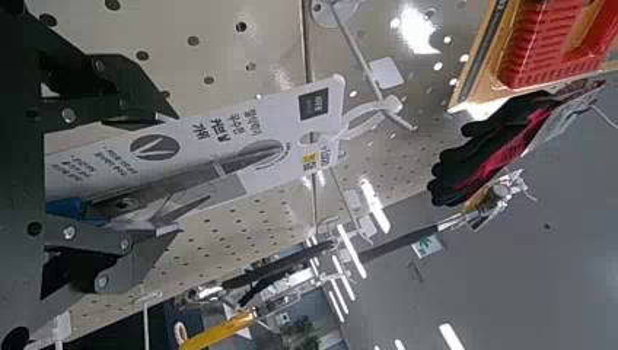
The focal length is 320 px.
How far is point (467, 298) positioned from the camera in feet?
8.111

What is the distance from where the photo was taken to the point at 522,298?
1960 millimetres

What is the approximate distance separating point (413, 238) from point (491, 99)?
0.322 metres

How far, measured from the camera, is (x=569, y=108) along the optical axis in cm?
34.7

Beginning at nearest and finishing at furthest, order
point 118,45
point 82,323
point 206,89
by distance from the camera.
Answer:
point 118,45 < point 206,89 < point 82,323

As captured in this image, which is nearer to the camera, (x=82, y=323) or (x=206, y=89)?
(x=206, y=89)

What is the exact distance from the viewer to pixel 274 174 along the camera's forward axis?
16.1cm

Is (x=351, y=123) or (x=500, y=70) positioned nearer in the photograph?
(x=500, y=70)

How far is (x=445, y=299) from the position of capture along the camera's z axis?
275.3 cm

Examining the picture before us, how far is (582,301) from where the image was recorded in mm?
1602

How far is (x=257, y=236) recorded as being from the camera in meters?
0.435

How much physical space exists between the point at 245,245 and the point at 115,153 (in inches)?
13.72

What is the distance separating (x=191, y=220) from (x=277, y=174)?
0.681 ft

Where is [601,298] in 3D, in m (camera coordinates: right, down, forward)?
(1.396, 0.577, 1.516)

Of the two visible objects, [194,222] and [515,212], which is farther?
[515,212]

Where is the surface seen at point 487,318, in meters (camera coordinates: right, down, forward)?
(1.292, 1.027, 2.299)

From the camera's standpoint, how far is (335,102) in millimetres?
131

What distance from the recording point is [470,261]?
2346mm

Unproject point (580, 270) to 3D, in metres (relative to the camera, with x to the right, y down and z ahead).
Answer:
(1.355, 0.462, 1.578)

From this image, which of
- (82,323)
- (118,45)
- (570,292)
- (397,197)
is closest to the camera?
(118,45)

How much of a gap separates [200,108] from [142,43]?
5.8cm

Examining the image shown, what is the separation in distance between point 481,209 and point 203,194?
1.543 ft

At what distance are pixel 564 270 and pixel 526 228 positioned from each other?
27.2 centimetres
